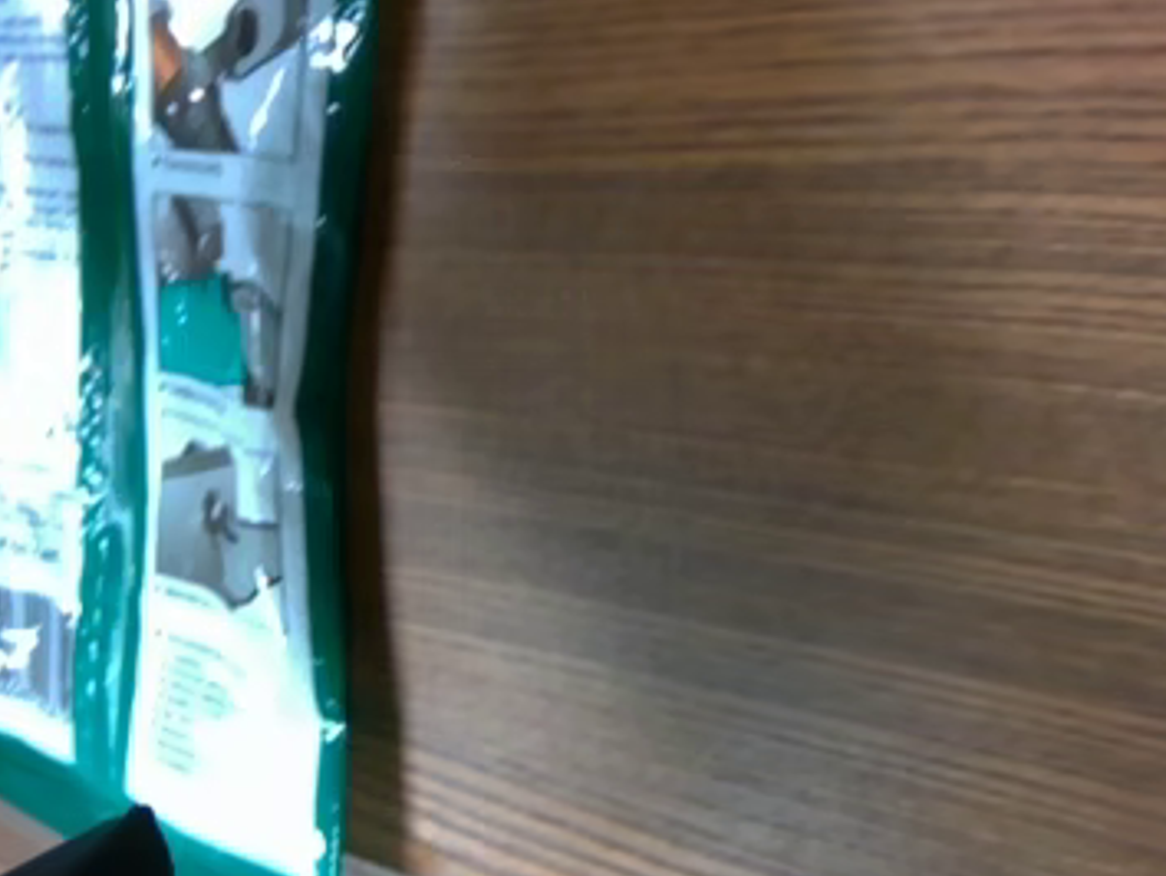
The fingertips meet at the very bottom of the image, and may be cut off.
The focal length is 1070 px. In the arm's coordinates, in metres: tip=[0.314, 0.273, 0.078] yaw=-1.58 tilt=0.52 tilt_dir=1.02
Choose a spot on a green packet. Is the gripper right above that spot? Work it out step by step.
Green packet: at (149, 90)
Going straight down, the gripper lands at: (929, 612)
Offset right in the image: about -0.160 m
Offset up in the image: about 0.093 m
Image right, in the arm's axes = (cos(yaw), sin(yaw)) = (cos(-1.58), sin(-1.58)) = (-0.009, -1.000)
Image up, in the arm's axes = (-sin(yaw), cos(yaw)) = (1.000, -0.009)
Move = offset right * image right + offset up * image up = -0.160 * (-0.009, -1.000) + 0.093 * (1.000, -0.009) = (0.094, 0.159) m
New position = tip + move = (0.314, 0.273) + (0.094, 0.159) = (0.408, 0.432) m
Distance to move = sqrt(0.094^2 + 0.159^2) = 0.185 m
Lined up (within 0.02 m)? 0.185 >= 0.02, so no
